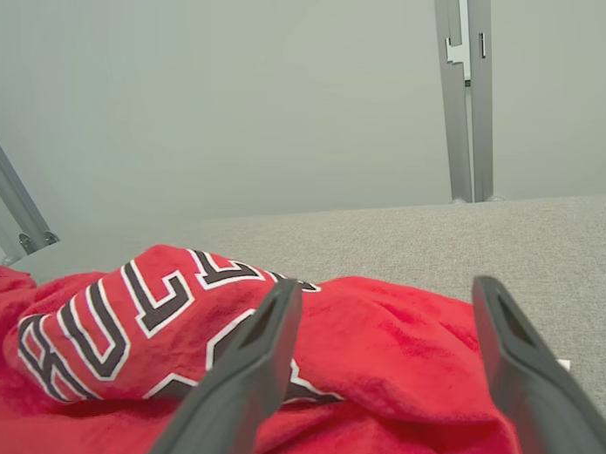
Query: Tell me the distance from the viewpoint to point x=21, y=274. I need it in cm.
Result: Around 49.1cm.
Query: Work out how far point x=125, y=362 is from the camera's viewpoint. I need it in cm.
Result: 20.3cm from the camera.
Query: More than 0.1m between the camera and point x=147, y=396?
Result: yes
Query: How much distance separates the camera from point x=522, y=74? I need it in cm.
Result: 62.0cm, roughly.
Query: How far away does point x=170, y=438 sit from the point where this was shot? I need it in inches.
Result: That's 2.7in.
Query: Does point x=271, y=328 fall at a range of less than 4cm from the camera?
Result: no
